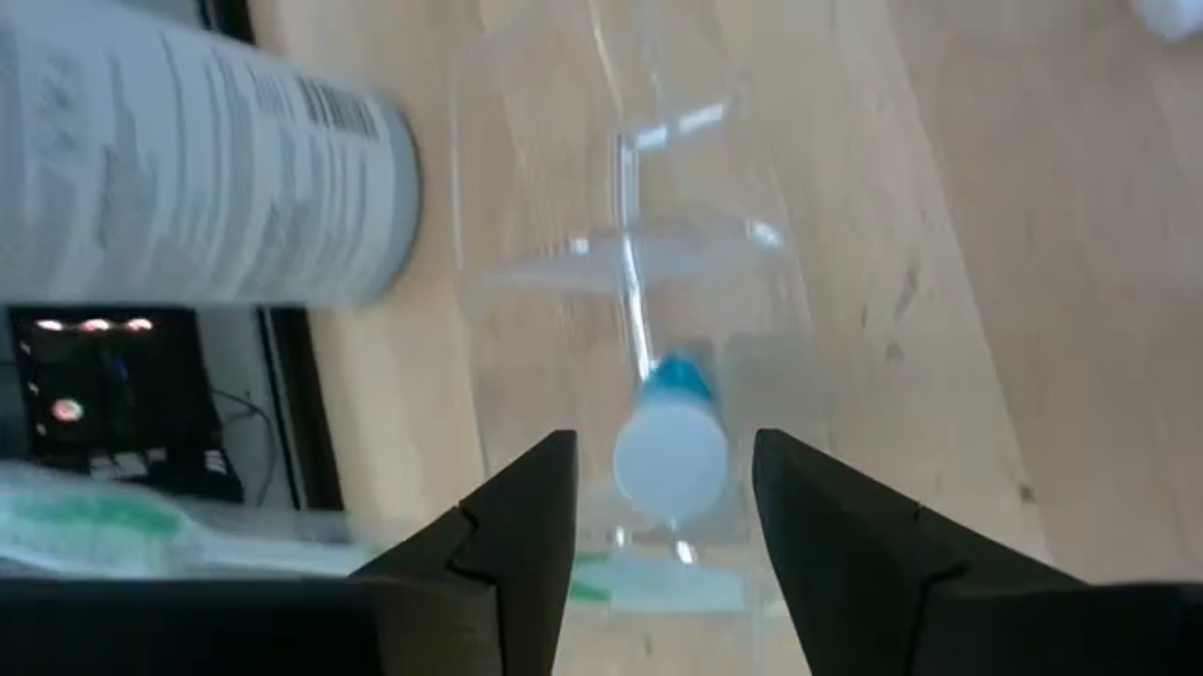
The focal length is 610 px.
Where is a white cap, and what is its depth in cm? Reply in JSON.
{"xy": [670, 447], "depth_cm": 10.9}
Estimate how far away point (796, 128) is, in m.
0.186
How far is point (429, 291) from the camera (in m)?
0.276
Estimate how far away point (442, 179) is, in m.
0.267
